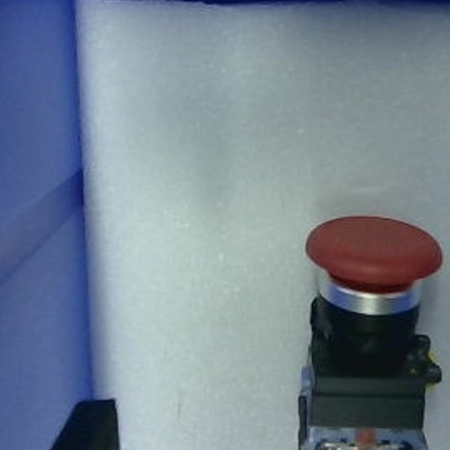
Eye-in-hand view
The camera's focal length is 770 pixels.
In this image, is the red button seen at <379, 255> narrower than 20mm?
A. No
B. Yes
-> A
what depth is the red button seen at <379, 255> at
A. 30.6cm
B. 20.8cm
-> B
